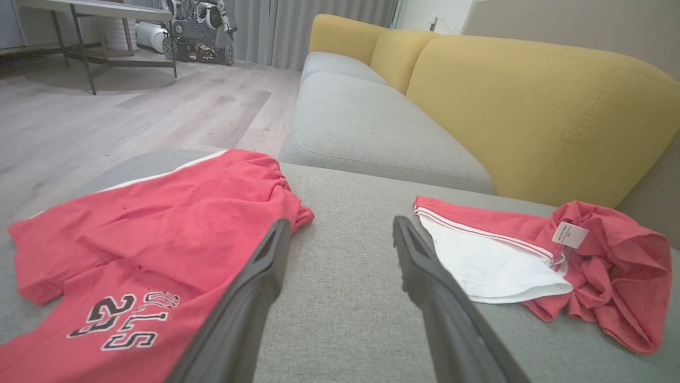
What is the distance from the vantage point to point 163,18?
1.590m

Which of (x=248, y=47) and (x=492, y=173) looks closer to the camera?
(x=492, y=173)

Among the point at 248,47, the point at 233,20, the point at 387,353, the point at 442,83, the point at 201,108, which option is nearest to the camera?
the point at 387,353

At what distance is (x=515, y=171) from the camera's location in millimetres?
676

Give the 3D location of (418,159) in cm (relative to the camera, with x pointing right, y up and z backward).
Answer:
(19.5, 10.6, -64.2)

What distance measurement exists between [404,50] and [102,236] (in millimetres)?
1826

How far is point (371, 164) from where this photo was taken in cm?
60.8

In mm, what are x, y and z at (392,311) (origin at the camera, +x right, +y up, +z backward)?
(46, -96, -226)

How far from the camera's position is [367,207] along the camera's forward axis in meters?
0.354

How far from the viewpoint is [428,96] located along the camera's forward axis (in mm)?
1232

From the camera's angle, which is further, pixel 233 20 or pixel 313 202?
pixel 233 20

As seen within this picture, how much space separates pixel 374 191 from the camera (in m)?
0.406

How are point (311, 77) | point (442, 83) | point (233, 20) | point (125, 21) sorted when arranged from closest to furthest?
point (442, 83)
point (311, 77)
point (125, 21)
point (233, 20)

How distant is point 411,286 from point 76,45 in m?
3.001

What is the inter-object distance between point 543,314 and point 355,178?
30.1cm

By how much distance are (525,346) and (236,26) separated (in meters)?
3.583

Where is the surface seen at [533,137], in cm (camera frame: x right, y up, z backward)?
(48.0, 16.2, -63.2)

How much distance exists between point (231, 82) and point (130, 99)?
2.978 feet

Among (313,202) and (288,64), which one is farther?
(288,64)

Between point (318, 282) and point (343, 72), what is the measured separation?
1598 mm

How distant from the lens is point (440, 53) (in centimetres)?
117.8

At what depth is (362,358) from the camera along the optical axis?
0.630ft

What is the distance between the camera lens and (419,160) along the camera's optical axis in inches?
25.23
